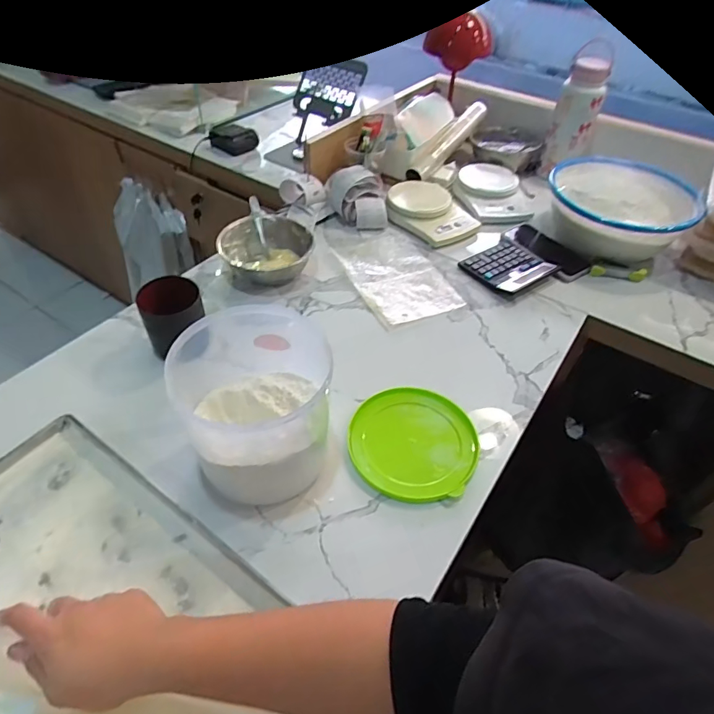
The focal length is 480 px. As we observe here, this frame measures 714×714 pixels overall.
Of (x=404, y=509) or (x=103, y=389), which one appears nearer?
(x=404, y=509)

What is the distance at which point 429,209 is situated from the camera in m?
0.931

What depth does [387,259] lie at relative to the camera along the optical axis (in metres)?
0.850

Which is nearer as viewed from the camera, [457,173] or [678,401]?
[678,401]

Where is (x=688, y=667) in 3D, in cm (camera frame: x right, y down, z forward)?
(12.7, 11.9, 18.3)

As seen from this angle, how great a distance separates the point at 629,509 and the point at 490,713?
0.857m

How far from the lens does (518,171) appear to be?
1.038m

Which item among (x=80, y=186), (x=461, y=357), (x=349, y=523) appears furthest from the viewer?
(x=80, y=186)

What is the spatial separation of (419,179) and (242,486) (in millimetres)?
722

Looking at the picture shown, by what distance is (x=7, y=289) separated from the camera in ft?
6.313

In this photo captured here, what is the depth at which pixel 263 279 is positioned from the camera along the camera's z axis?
763mm

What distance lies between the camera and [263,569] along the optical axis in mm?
480

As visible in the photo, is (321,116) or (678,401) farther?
(321,116)

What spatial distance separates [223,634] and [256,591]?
142 millimetres

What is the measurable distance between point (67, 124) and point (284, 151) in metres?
0.855

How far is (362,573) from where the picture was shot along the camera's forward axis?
487 millimetres

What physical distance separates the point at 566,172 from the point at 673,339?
0.444 m

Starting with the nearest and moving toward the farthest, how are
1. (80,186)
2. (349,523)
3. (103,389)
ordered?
1. (349,523)
2. (103,389)
3. (80,186)

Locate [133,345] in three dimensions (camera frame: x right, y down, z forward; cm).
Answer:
(-31.8, -1.6, 67.9)

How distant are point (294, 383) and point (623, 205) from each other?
733 millimetres

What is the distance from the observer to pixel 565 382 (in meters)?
0.922

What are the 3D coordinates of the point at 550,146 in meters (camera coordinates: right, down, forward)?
(0.427, -0.463, 1.051)

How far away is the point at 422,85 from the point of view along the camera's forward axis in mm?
1119
